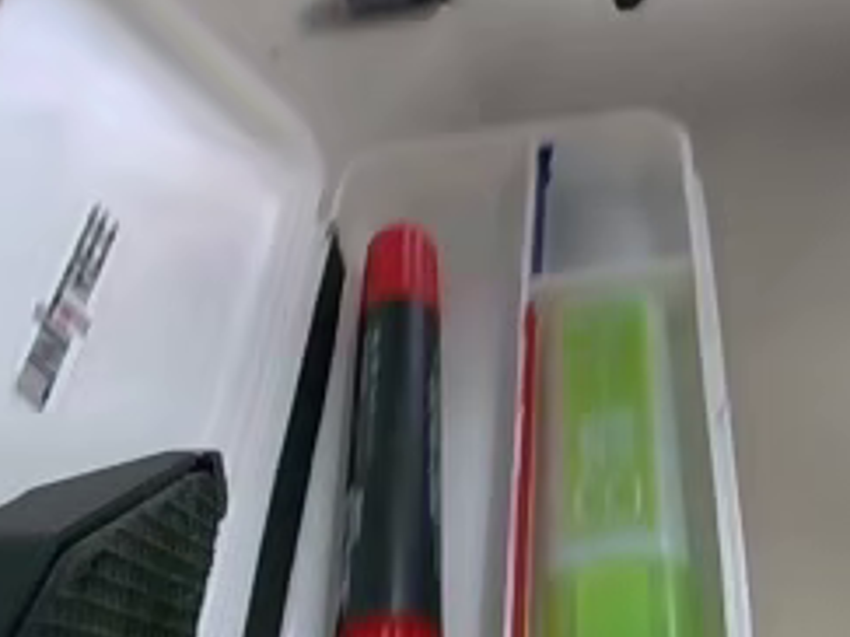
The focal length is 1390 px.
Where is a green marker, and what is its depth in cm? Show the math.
Pixel: (617, 624)
Opposite edges: (552, 542), (684, 534)
Apparent span = √((684 − 552)² + (542 − 534)²) = 132 px
Physical span ≈ 2.3 cm
Depth = focal length × physical span / apparent span = 1390 × 2.3 / 132 = 24.2 cm
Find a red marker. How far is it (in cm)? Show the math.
Pixel: (393, 498)
Opposite edges: (351, 460), (438, 460)
Apparent span = 438 − 351 = 87 px
Physical span ≈ 1.6 cm
Depth = focal length × physical span / apparent span = 1390 × 1.6 / 87 = 25.6 cm
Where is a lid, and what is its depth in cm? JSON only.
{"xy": [43, 274], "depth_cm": 24.6}
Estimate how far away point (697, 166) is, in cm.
33.6
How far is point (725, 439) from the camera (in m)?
0.26
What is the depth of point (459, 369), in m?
0.29
